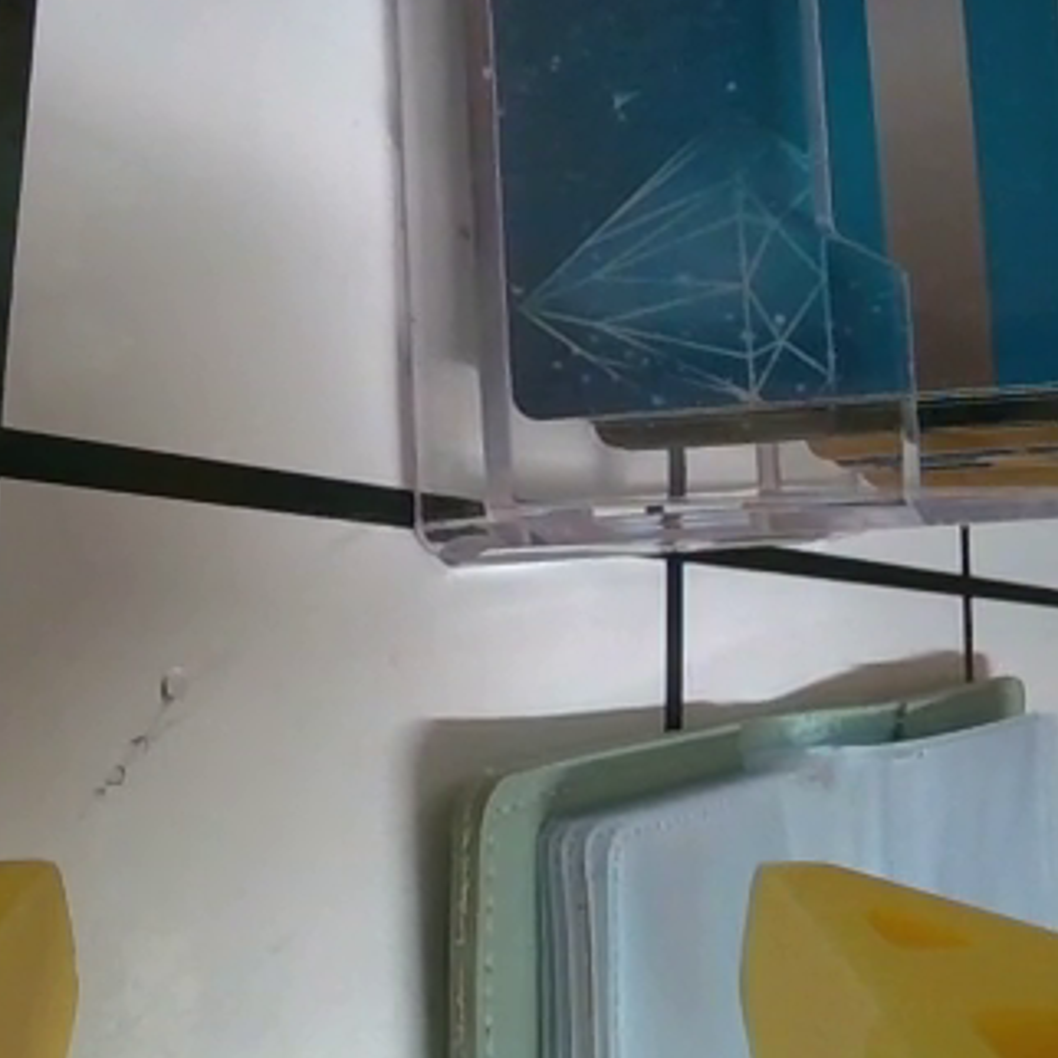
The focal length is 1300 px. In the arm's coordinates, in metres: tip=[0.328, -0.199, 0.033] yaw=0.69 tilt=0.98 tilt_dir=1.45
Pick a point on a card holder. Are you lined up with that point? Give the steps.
Card holder: pixel (685, 984)
Going straight down, the gripper lands at: (179, 876)
Gap right in the picture ≈ 0.064 m
Gap up in the picture ≈ -0.018 m
Picture right, in the arm's axes = (cos(yaw), sin(yaw)) = (cos(0.69), sin(0.69)) = (0.771, 0.637)
Picture up, in the arm's axes = (-sin(yaw), cos(yaw)) = (-0.637, 0.771)
Move = gap right × picture right + gap up × picture up = 0.064 × (0.771, 0.637) + (-0.018) × (-0.637, 0.771) = (0.061, 0.027) m
Goal = tip + move = (0.328, -0.199) + (0.061, 0.027) = (0.389, -0.172) m
Length of the move = √(0.061² + 0.027²) = 0.067 m
Lined up (within 0.02 m)? 0.067 ≥ 0.02, so no
